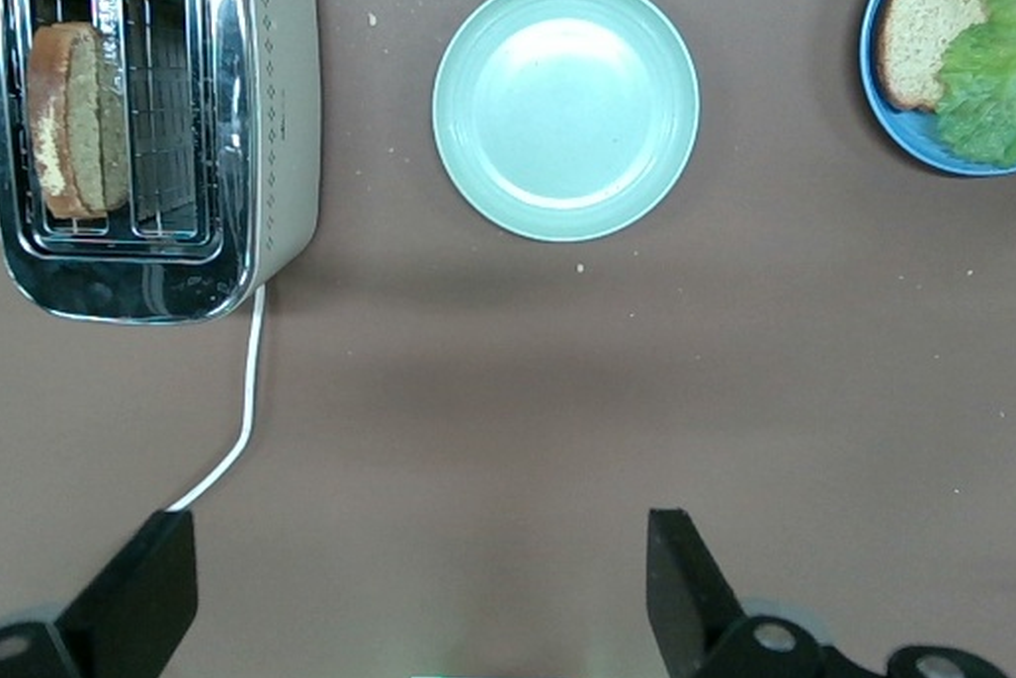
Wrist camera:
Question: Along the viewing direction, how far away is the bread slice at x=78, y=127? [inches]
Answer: about 15.4 inches

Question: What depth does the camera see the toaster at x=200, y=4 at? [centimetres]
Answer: about 41.0 centimetres

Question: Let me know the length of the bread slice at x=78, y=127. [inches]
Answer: about 3.9 inches

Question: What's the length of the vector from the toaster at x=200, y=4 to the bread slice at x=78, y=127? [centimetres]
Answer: about 9.1 centimetres

